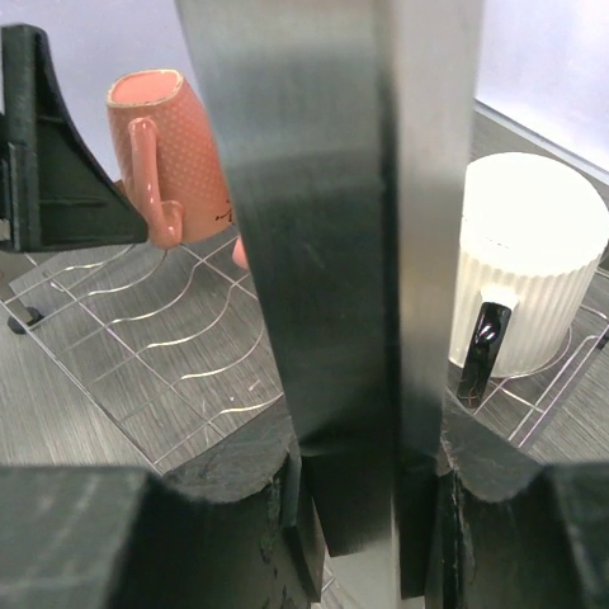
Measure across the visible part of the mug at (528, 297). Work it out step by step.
Actual size ≈ 12.3 cm
Opposite edges: (522, 374), (541, 156)
Size in pixels = sqrt((541 - 522)^2 + (374 - 156)^2) = 219 px
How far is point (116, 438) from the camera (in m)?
0.358
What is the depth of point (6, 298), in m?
0.395
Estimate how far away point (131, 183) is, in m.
0.354
